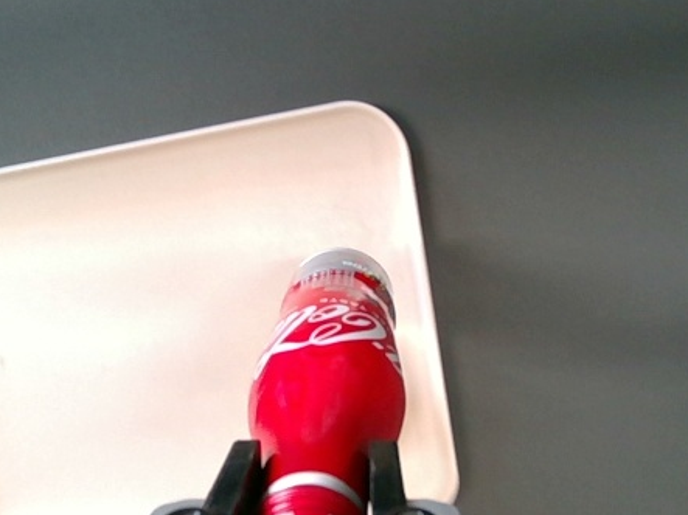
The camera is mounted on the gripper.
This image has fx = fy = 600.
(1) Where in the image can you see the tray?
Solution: [75, 317]
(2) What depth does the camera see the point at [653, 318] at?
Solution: 340 mm.
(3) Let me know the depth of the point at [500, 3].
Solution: 322 mm.
